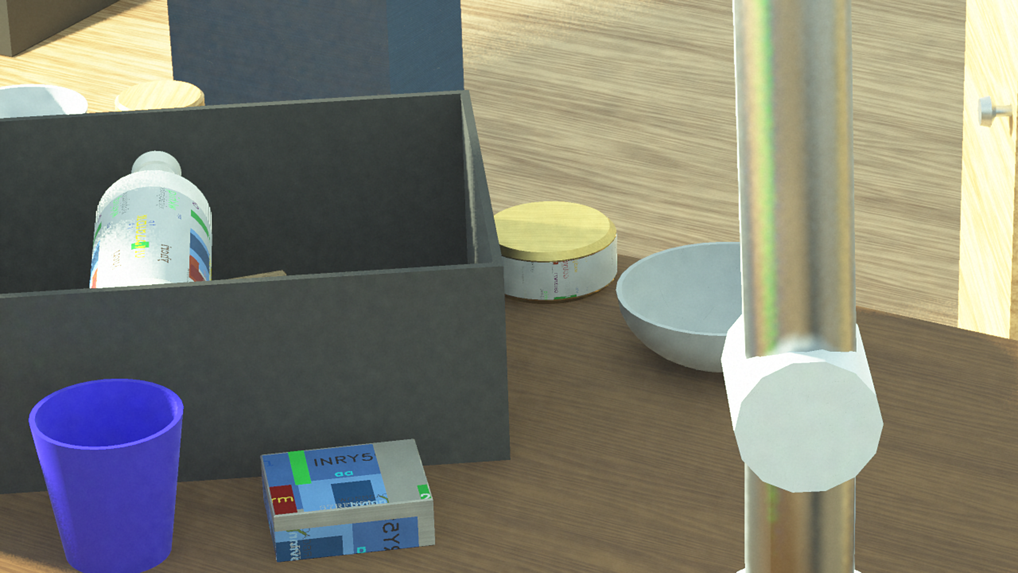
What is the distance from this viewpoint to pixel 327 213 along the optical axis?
2.14 metres

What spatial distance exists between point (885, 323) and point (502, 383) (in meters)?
0.28

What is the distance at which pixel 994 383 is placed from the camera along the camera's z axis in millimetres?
2003

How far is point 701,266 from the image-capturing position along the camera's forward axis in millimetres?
2093

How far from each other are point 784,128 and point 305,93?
2036 millimetres

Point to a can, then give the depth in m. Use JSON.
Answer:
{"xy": [556, 251], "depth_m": 2.104}

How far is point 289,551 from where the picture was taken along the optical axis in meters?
1.84

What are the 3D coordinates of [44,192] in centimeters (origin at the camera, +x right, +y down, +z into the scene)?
(-28.5, -5.7, 212.0)

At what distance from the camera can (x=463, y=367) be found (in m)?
1.91

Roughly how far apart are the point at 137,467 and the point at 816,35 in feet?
1.50

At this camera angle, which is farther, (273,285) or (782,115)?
(273,285)

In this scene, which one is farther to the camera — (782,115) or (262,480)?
(262,480)

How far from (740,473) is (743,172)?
1.127ft

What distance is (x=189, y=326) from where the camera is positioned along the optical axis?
1885 mm

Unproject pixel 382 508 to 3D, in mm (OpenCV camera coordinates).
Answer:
(-67, 118, 1836)

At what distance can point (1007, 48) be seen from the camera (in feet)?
9.92

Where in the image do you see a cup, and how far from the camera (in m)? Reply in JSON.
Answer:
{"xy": [111, 471], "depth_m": 1.793}

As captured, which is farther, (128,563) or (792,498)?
(128,563)

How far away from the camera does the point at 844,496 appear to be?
167.2 centimetres
